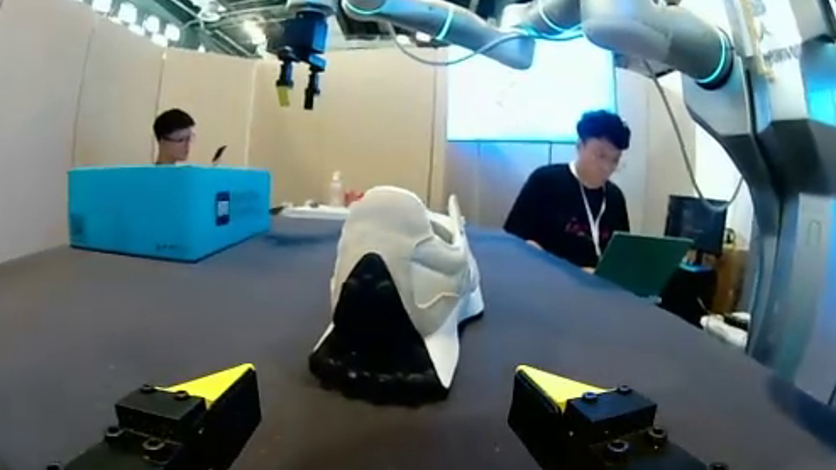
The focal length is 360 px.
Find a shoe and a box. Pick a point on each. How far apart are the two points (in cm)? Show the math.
Shoe: at (408, 283), depth ≈ 19.5 cm
Box: at (163, 212), depth ≈ 45.1 cm
Difference in the image plane ≈ 34.6 cm
Depth difference = 45.1 - 19.5 = 25.6 cm
Straight-line distance = sqrt(difference in the image plane^2 + depth difference^2) = sqrt(34.6^2 + 25.6^2) = 43.0 cm
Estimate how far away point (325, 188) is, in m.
2.560
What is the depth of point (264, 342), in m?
0.258
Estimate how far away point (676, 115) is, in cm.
208.1
